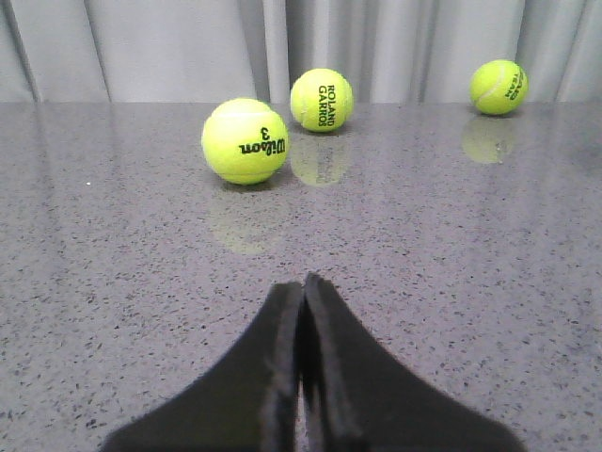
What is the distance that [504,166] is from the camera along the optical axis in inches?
16.75

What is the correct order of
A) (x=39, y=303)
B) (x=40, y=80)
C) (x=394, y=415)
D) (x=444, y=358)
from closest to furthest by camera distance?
(x=394, y=415)
(x=444, y=358)
(x=39, y=303)
(x=40, y=80)

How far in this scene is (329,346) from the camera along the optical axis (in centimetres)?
8.5

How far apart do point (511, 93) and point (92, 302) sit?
0.50 metres

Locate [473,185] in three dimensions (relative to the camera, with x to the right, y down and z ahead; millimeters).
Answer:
(142, -16, 382)

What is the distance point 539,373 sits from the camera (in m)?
0.20

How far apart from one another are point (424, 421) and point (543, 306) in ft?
0.69

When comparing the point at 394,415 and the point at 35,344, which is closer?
the point at 394,415

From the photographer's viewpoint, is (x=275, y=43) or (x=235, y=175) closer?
(x=235, y=175)

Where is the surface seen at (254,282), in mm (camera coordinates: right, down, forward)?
(-27, 44, 259)

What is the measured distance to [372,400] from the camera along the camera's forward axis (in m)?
0.07

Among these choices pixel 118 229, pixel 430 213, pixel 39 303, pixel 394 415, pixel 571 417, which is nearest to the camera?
pixel 394 415

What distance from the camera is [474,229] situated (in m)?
0.32

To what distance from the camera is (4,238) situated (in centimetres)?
30.0

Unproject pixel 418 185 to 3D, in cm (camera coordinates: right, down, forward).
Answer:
(9.6, -1.6, 38.1)

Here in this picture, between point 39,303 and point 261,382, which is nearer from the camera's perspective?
point 261,382

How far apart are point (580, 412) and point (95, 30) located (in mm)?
629

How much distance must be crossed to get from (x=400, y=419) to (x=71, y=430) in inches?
6.32

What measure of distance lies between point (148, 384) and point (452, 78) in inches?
23.16

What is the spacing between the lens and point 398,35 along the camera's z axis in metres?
0.61

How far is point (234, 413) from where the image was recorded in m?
0.06

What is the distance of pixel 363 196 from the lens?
0.36 meters

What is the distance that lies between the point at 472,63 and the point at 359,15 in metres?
0.17
